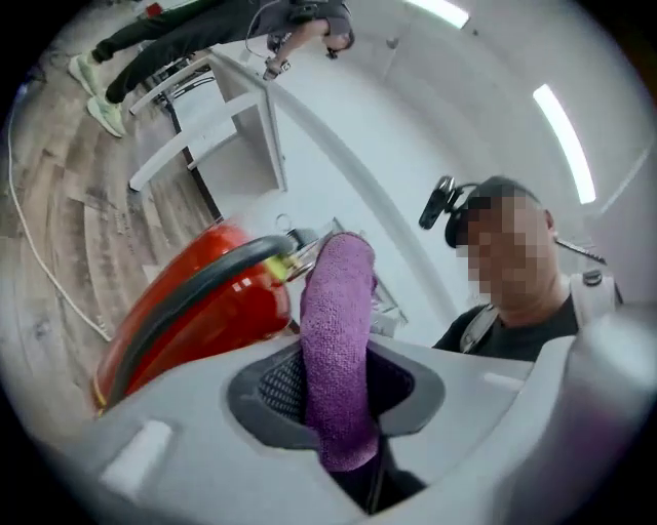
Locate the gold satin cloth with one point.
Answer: I can't see the gold satin cloth here.
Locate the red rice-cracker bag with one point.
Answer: There isn't a red rice-cracker bag in this view.
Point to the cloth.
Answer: (338, 349)
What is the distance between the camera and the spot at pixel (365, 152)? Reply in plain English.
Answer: The spot at pixel (365, 152) sits 4.5 ft from the camera.
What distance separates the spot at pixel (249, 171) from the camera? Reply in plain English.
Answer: Along the camera's viewing axis, the spot at pixel (249, 171) is 4.3 ft out.
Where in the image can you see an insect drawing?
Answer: I'd need a view that shows the insect drawing, and this one doesn't.
